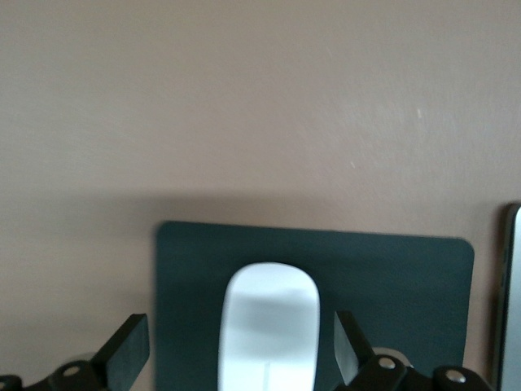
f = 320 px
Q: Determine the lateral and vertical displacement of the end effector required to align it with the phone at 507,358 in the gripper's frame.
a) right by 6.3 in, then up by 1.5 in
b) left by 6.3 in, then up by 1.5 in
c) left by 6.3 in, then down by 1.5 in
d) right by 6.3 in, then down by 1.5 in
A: d)
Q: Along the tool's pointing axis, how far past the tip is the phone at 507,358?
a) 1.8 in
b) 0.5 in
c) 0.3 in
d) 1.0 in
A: d)
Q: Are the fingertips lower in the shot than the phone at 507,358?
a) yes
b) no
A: b)
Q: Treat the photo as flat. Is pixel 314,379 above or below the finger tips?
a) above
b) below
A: b)
